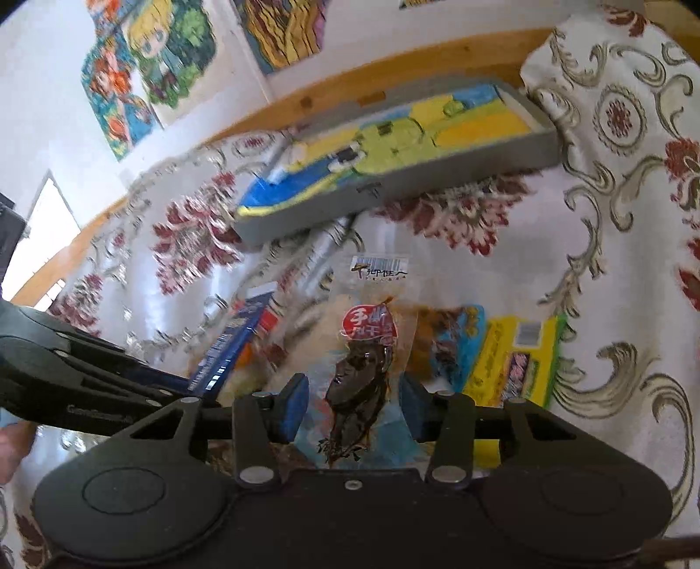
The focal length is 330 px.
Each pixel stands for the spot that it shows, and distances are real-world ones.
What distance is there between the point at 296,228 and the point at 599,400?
312mm

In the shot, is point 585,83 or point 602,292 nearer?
point 602,292

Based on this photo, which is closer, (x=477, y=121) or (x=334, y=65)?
(x=477, y=121)

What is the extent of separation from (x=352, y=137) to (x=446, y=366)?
39.5 cm

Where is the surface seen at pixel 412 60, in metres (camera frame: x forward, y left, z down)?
(0.405, -0.091, -0.378)

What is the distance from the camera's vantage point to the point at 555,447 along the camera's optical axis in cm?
5.8

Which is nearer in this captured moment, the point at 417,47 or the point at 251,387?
the point at 251,387

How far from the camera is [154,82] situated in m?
0.544

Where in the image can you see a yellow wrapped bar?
(512, 359)

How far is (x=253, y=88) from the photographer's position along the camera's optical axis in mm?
541

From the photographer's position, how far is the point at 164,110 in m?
0.596

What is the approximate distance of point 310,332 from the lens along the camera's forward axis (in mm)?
249

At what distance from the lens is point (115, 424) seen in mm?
95

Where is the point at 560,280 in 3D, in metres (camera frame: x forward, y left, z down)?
(0.201, -0.148, -0.015)

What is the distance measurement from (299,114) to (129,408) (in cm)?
54.6

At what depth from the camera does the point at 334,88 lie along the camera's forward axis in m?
0.465

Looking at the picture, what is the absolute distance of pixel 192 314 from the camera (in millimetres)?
345

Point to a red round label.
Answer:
(369,323)

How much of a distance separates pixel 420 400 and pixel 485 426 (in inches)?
1.09
